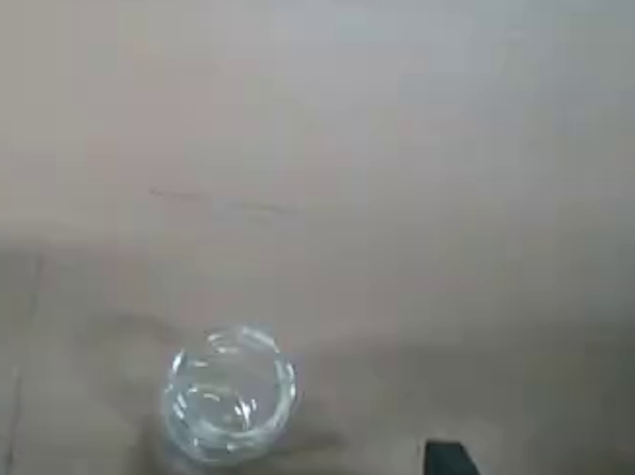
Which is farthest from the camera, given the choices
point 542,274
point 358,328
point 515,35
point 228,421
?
point 515,35

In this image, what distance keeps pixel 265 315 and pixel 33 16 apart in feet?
0.412

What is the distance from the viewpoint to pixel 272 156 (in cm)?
24.0

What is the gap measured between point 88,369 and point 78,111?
0.082m

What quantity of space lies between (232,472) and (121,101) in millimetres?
118

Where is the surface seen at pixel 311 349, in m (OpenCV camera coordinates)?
(-0.002, 0.032, 0.219)

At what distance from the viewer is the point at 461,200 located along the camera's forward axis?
0.249 m

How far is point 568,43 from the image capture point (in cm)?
28.6

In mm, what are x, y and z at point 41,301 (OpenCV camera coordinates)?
(-77, 18, 206)

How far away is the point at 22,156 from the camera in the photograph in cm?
22.0

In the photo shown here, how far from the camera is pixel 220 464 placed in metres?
0.197

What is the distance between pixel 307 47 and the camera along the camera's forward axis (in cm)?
25.9

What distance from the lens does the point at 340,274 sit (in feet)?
0.754

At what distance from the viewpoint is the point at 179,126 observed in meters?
0.237

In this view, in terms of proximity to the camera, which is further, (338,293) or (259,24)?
(259,24)

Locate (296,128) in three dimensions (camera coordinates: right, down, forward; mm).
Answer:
(-7, -36, 246)

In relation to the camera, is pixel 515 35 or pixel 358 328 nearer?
pixel 358 328

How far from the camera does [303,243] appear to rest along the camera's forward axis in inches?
9.09

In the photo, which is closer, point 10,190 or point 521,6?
point 10,190

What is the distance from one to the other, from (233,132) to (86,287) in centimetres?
6.9

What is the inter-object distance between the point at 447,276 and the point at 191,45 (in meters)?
0.113

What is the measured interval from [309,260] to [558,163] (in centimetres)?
9.6

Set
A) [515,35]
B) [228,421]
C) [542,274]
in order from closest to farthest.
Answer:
[228,421] → [542,274] → [515,35]
